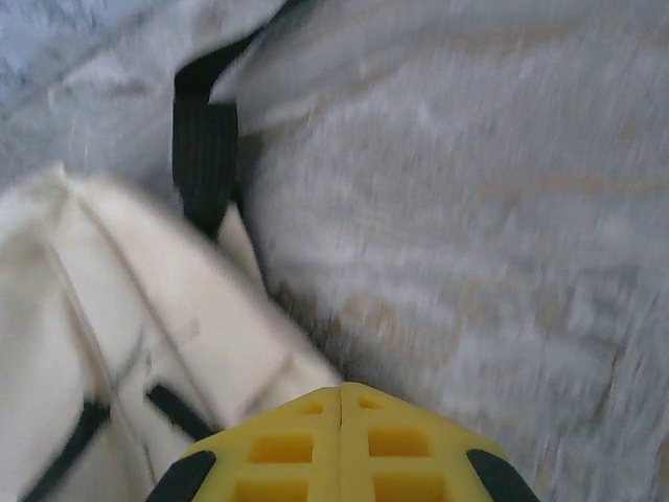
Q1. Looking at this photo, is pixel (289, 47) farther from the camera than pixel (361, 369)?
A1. yes

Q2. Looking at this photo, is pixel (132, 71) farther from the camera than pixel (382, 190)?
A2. yes

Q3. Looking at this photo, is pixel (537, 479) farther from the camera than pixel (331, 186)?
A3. no

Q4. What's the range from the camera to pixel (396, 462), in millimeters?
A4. about 60mm

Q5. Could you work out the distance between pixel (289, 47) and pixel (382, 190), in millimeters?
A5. about 97mm

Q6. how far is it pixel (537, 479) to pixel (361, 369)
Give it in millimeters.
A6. about 70mm

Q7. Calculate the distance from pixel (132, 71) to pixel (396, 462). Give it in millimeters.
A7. about 315mm

